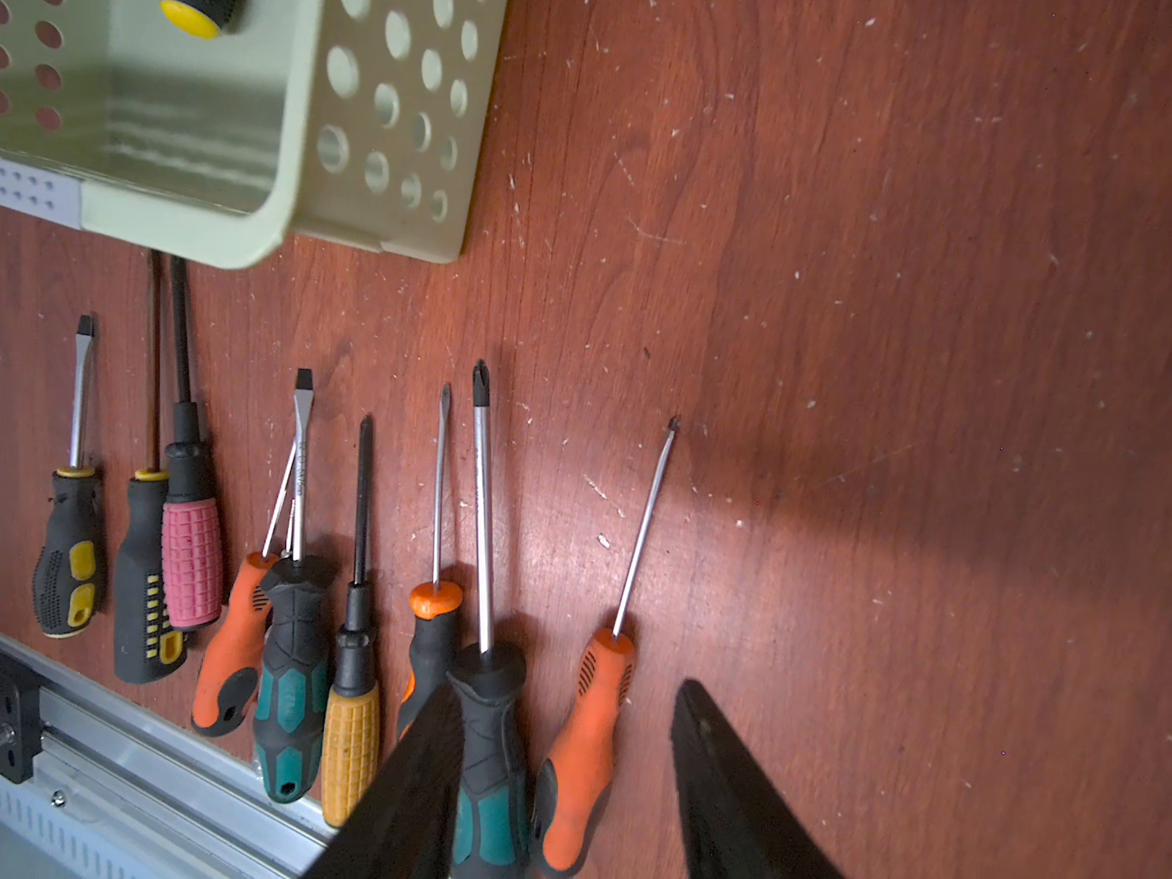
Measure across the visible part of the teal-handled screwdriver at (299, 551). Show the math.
Physical size ≈ 17.5 cm
Endpoints: (287, 802), (308, 369)
Size in the image = √((308 - 287)² + (802 - 369)²) = 434 px
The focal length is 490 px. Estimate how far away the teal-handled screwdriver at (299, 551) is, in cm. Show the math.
Depth = focal length · physical size / size in the image = 490 · 17.5 / 434 = 19.8 cm
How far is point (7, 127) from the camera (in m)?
0.198
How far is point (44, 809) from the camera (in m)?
0.316
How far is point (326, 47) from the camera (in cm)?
9.7
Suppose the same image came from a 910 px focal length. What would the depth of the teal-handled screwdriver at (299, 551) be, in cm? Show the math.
Depth = focal length · physical size / size in the image = 910 · 17.5 / 434 = 36.7 cm
